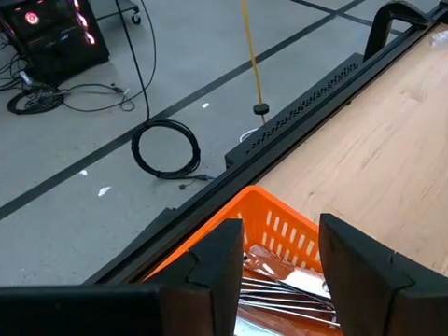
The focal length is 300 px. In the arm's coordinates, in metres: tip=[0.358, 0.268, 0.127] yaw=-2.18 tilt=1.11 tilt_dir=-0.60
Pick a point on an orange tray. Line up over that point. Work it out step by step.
Orange tray: pixel (272, 232)
Going straight down, the gripper lands at: (272, 322)
Offset right in the image ≈ 0.001 m
Offset up in the image ≈ 0.058 m
Image right, in the arm's axes = (cos(yaw), sin(yaw)) = (cos(-2.18), sin(-2.18)) = (-0.572, -0.820)
Image up, in the arm's axes = (-sin(yaw), cos(yaw)) = (0.820, -0.572)
Move = offset right × image right + offset up × image up = 0.001 × (-0.572, -0.820) + 0.058 × (0.820, -0.572) = (0.047, -0.034) m
Goal = tip + move = (0.358, 0.268) + (0.047, -0.034) = (0.405, 0.234) m
Length of the move = √(0.047² + (-0.034)²) = 0.058 m
Lined up before the move (within 0.02 m)? 0.058 ≥ 0.02, so no
